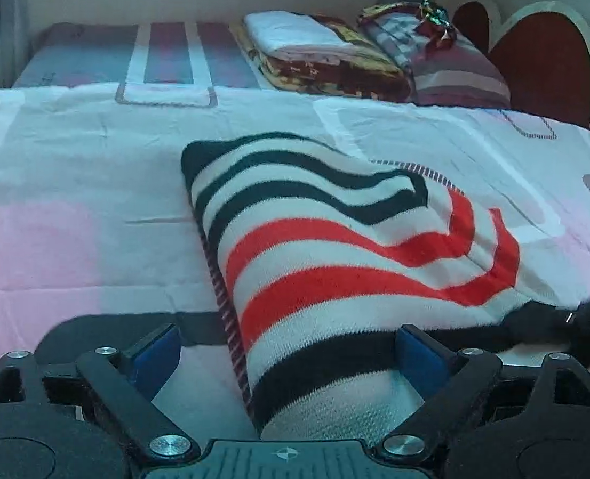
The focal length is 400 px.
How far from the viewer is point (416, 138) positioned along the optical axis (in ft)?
1.467

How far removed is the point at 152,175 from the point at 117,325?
0.136 meters

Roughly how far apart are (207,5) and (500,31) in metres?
1.386

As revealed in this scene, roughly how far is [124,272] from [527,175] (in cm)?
48.3

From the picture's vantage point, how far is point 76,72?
1027mm

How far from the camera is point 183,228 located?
24.9 cm

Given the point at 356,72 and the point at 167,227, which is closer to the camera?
the point at 167,227

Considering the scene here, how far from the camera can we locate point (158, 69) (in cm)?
113.6

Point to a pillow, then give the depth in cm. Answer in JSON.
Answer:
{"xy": [441, 58], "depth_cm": 129.4}

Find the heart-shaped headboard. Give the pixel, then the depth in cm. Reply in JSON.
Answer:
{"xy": [539, 53], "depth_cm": 134.7}

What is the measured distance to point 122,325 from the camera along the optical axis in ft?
0.609

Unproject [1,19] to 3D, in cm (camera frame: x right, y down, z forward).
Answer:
(-118.5, -88.4, 108.0)

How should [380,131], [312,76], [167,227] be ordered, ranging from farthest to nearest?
1. [312,76]
2. [380,131]
3. [167,227]

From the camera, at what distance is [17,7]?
1.115 metres

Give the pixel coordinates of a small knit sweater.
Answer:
[341, 260]

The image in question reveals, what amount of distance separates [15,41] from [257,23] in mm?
1027

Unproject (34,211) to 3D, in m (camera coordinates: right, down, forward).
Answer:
(-0.174, -0.018, 0.224)

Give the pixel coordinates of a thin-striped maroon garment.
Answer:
[233, 333]

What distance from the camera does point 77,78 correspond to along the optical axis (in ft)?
3.277

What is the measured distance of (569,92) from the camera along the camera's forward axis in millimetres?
1237
